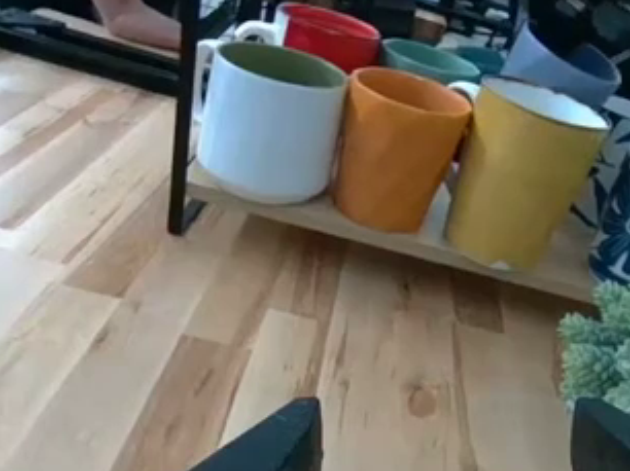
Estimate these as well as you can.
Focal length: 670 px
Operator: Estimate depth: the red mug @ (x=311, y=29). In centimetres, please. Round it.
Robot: approx. 54 cm
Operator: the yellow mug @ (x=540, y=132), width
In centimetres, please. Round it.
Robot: approx. 9 cm
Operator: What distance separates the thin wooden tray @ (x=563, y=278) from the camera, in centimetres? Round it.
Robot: approx. 52 cm
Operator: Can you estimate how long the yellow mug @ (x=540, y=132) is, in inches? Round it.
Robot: approx. 5 in
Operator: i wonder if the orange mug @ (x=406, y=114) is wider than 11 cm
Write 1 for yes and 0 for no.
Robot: 0
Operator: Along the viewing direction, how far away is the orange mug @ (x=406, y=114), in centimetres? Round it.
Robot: approx. 44 cm
